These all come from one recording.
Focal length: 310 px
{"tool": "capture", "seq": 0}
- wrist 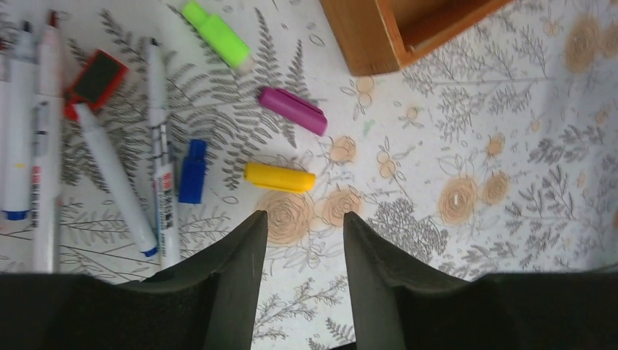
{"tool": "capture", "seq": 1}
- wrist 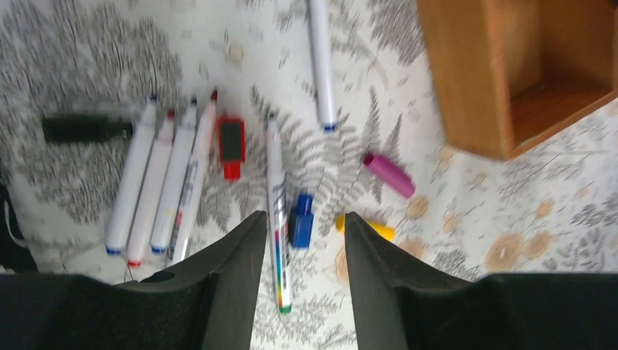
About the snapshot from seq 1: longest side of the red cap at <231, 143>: 3.6 cm
